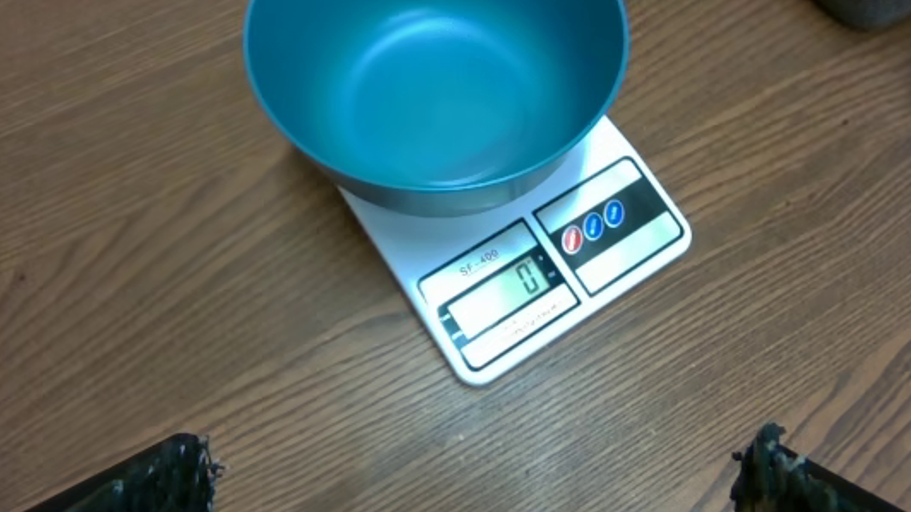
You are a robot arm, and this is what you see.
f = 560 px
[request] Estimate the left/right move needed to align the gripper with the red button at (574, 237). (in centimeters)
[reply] 4.9 centimeters right
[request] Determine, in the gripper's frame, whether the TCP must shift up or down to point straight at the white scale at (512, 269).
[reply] down
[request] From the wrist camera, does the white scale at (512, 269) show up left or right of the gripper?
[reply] right
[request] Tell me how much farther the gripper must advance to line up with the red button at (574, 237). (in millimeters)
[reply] about 206 millimeters
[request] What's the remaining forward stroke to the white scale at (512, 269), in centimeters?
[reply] about 19.1 centimeters
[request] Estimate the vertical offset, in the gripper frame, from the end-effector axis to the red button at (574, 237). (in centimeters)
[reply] 4.4 centimeters down
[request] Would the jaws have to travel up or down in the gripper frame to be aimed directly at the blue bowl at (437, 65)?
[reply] up
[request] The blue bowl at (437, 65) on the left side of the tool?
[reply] yes
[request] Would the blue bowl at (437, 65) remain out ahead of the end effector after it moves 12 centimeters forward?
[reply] yes
